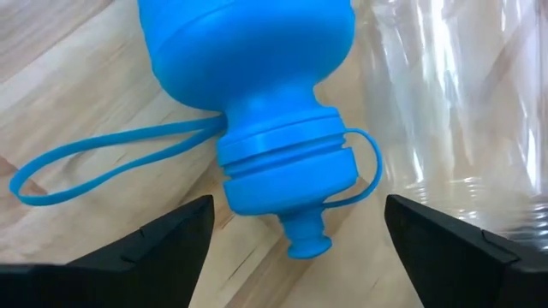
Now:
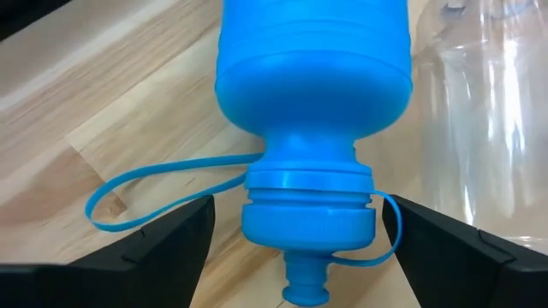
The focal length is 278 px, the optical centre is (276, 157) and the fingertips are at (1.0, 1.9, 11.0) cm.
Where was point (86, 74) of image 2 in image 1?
out of view
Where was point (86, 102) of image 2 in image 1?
out of view
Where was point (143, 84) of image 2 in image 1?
[55, 50]
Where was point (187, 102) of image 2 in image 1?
[110, 69]
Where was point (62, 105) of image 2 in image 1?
out of view
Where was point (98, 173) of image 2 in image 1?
[7, 158]
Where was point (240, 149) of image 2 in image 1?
[180, 115]
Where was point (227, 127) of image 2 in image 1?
[161, 94]
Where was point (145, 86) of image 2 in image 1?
[58, 53]
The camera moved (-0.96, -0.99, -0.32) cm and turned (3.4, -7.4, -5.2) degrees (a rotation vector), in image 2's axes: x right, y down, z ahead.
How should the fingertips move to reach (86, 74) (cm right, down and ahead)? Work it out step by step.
Match in image 1: out of view, so can't triangulate
Estimated depth ~ 12.7 cm
Right of the camera = (x - centre x) * depth / focal length = (86 - 276) * 12.7 / 278 = -8.7 cm
Down from the camera = (y - centre y) * depth / focal length = (74 - 157) * 12.7 / 278 = -3.8 cm
Offset = (right, down, depth) - fingertips = (-8.7, -3.8, 12.7) - (1.0, 1.9, 11.0) = (-9.7, -5.7, 1.7) cm
Would closing now pinch that exact spot? no
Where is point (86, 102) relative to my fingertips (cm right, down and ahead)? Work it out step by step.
Match in image 1: out of view, so can't triangulate
Estimated depth ~ 12.5 cm
Right of the camera ~ -8.7 cm
Down from the camera ~ -2.5 cm
Offset = (right, down, depth) - fingertips = (-8.7, -2.5, 12.5) - (1.0, 1.9, 11.0) = (-9.7, -4.4, 1.5) cm
Would closing now pinch that exact spot? no
